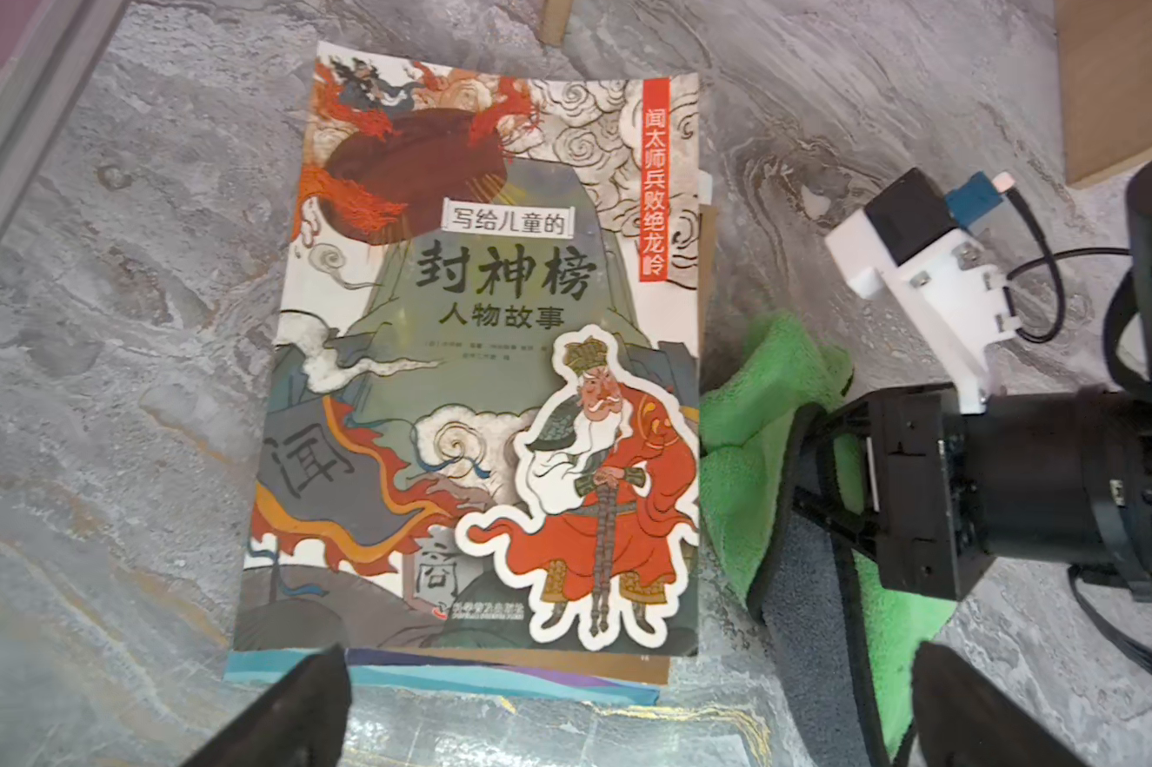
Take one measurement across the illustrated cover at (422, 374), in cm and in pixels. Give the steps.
True span ≈ 17.1 cm
Opposite edges: (273, 361), (696, 399)
Apparent span = √((696 - 273)² + (399 - 361)²) = 425 px
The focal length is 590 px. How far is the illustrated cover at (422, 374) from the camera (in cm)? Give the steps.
Depth = focal length · true span / apparent span = 590 · 17.1 / 425 = 23.7 cm
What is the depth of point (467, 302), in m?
0.246
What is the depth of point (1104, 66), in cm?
40.7
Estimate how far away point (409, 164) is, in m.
0.256
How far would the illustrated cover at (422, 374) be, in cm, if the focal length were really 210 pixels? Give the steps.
Depth = focal length · true span / apparent span = 210 · 17.1 / 425 = 8.4 cm
